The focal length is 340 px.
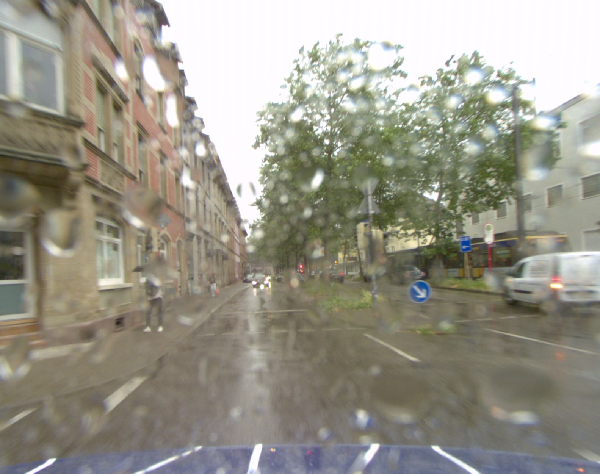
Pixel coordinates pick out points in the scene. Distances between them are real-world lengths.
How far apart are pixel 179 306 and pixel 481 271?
68.2 ft

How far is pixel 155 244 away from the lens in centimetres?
1122

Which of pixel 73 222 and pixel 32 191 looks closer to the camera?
pixel 32 191

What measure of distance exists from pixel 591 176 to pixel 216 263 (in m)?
28.7

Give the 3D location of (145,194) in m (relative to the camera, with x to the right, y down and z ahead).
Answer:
(-5.77, -1.55, 12.27)

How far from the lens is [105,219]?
889cm

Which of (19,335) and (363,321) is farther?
(363,321)

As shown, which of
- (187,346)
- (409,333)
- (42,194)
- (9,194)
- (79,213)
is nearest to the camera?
(9,194)

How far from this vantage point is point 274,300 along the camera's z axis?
20019mm

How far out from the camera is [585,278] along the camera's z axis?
387 inches

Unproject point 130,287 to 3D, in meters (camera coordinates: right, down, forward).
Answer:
(-5.32, 1.53, 9.97)

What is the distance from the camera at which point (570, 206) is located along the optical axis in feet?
94.9

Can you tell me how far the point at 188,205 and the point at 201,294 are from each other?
5619mm

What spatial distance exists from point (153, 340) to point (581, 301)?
11288 millimetres

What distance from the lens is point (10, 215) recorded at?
253 inches

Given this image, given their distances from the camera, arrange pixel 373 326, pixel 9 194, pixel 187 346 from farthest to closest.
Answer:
pixel 373 326 > pixel 187 346 > pixel 9 194

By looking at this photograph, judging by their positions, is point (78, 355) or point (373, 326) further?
point (373, 326)

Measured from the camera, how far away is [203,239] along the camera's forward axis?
78.5 feet

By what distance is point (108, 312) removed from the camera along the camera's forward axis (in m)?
8.40

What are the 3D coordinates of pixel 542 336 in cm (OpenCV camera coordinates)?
(705, 300, 1097)

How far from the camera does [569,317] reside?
996 cm

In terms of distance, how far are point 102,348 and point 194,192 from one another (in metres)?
15.8

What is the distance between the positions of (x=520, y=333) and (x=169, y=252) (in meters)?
14.1
